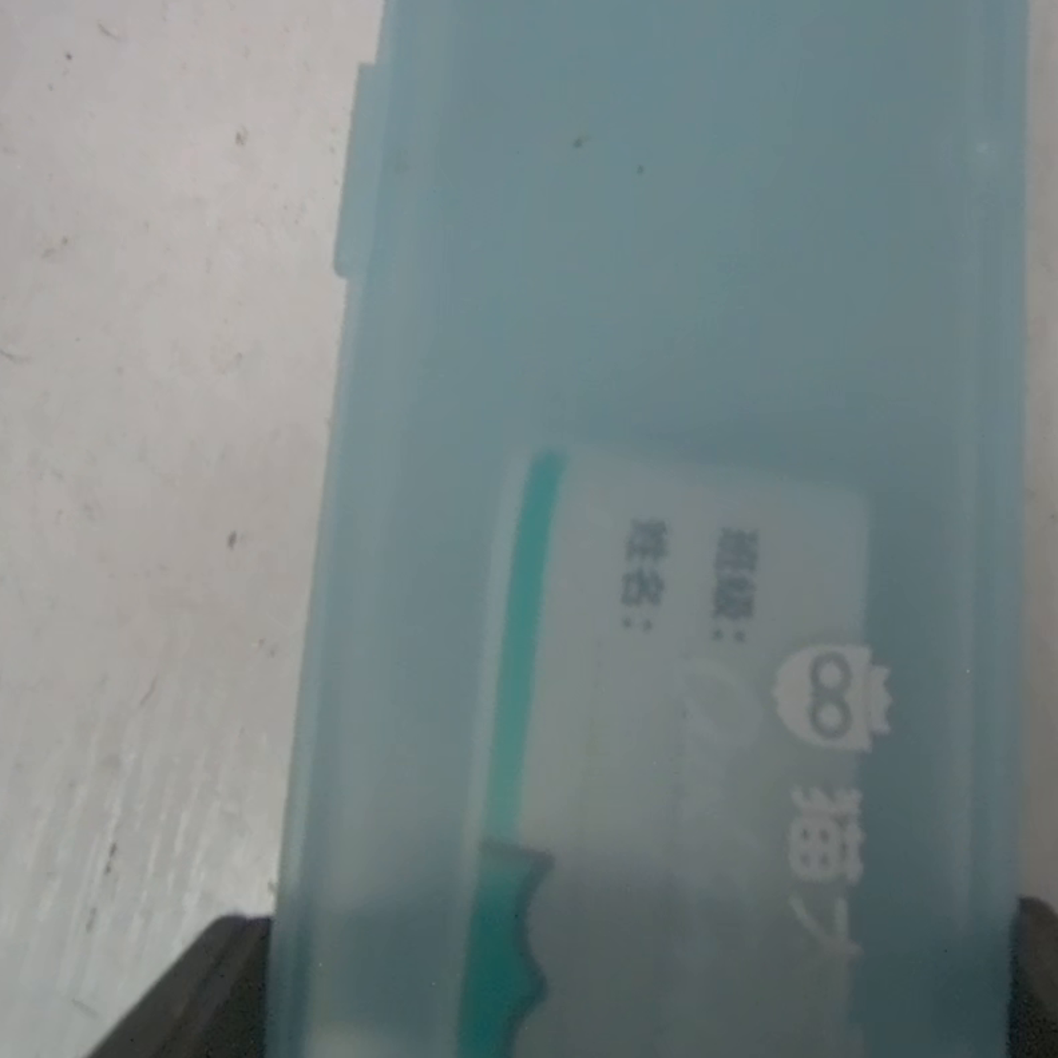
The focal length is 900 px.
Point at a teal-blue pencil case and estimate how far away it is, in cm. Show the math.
Pixel: (692, 145)
Endpoints: (337, 390), (1025, 390)
Size in the image = 1025 - 337 = 688 px
Real size ≈ 8.4 cm
Depth = focal length * real size / size in the image = 900 * 8.4 / 688 = 11.0 cm
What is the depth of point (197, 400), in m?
0.124
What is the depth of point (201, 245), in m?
0.128
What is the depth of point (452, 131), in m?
0.120
